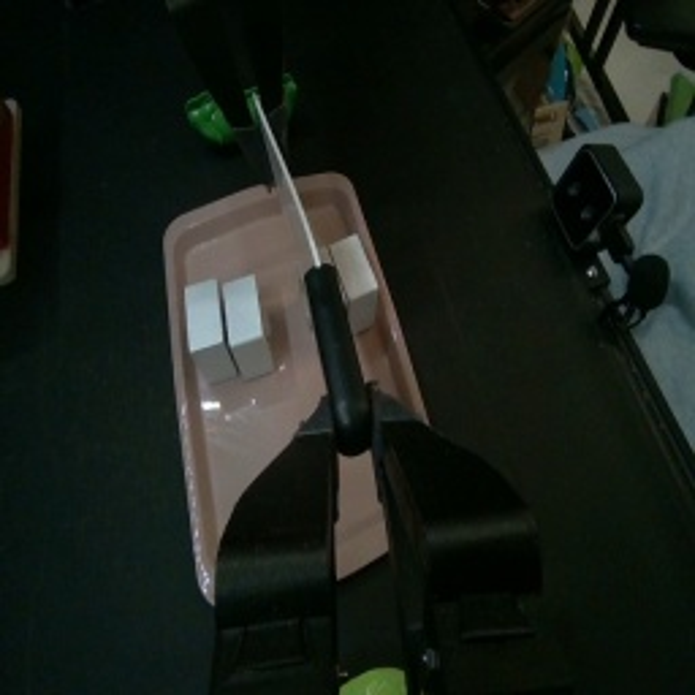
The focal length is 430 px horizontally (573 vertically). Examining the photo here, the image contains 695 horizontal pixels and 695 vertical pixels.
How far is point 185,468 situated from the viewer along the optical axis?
9.96 inches

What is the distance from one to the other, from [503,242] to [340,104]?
175 millimetres

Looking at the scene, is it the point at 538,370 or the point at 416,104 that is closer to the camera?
the point at 538,370

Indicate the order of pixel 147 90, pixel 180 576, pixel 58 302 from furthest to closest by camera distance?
pixel 147 90, pixel 58 302, pixel 180 576

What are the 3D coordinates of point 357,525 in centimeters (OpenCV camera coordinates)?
(0.5, 7.8, 25.4)

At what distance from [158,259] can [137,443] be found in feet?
0.368

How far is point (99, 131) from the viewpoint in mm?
376

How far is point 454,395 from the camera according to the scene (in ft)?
0.927

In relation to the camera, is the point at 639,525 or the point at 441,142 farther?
the point at 441,142

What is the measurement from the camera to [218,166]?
1.183ft

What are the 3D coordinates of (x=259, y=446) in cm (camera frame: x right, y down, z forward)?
(-5.7, 4.6, 26.9)

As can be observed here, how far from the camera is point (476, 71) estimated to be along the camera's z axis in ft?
1.327

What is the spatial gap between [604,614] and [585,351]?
0.128 meters

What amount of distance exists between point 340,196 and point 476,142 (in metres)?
0.129

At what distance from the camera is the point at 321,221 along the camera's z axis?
0.339m

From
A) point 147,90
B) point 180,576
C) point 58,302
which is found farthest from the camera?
point 147,90

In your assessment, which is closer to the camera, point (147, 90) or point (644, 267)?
point (644, 267)

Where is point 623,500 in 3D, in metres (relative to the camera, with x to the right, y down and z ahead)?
(0.168, 0.069, 0.258)

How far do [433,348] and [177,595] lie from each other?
0.640 ft

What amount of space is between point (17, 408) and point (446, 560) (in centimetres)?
31.6

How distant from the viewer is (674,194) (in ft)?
1.203

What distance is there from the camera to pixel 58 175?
1.172ft

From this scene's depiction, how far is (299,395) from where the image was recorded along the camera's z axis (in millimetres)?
282
